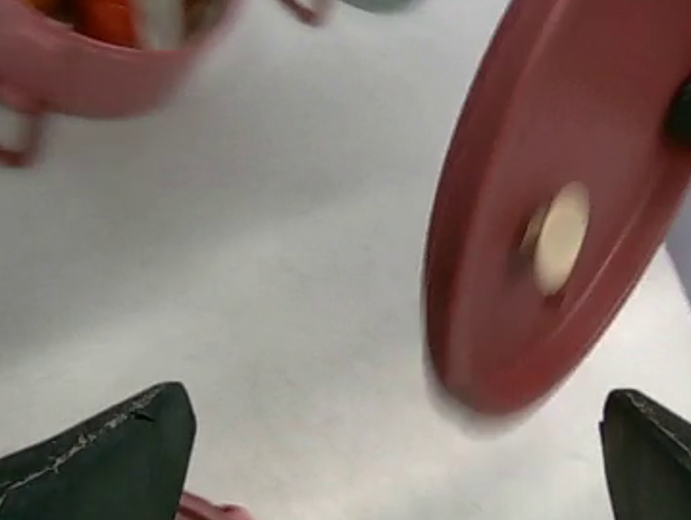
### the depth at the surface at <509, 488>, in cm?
about 49.4 centimeters

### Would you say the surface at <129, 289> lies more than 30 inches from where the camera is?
no

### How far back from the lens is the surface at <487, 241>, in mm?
about 149 millimeters

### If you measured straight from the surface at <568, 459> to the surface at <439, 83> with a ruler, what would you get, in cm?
about 29.7 centimeters

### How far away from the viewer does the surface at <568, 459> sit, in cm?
about 53.4 centimeters

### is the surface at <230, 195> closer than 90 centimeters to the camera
yes

